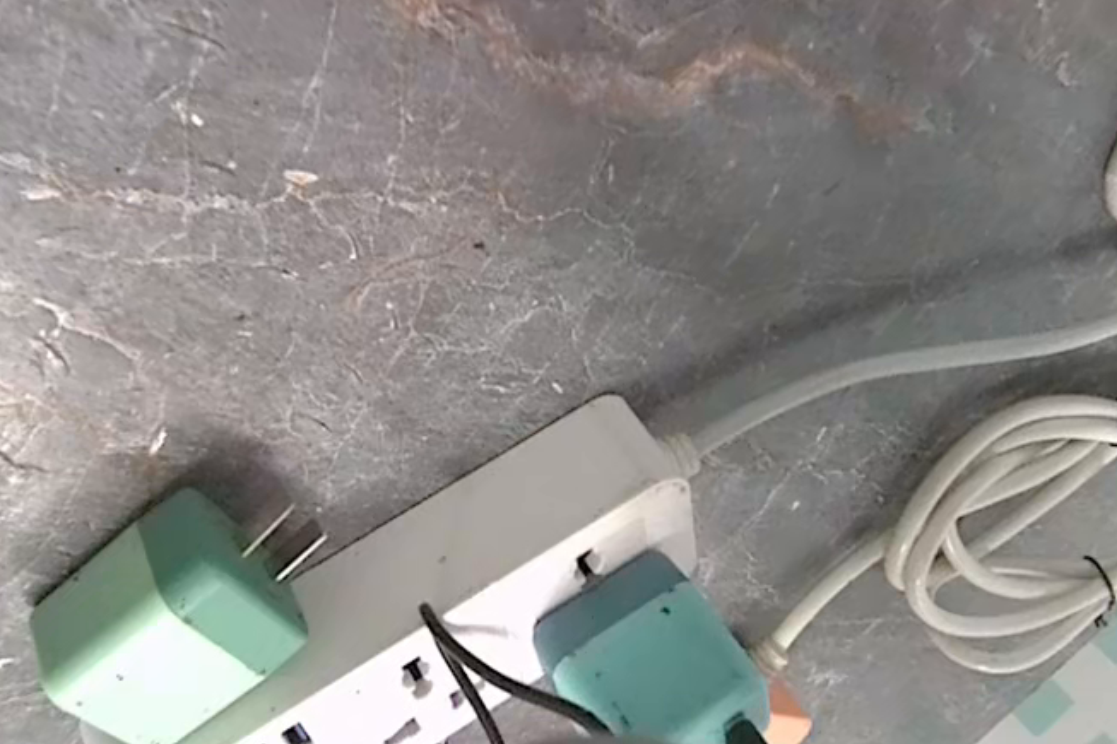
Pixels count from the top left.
A grasp on the light green USB charger block at (171, 621) requires a jaw opening of about 0.047 m.
Between the plugged-in teal adapter at (640, 650) and the light green USB charger block at (171, 621), the distance is 0.112 m.
Measured from the camera, the plugged-in teal adapter at (640, 650) is 0.275 m away.
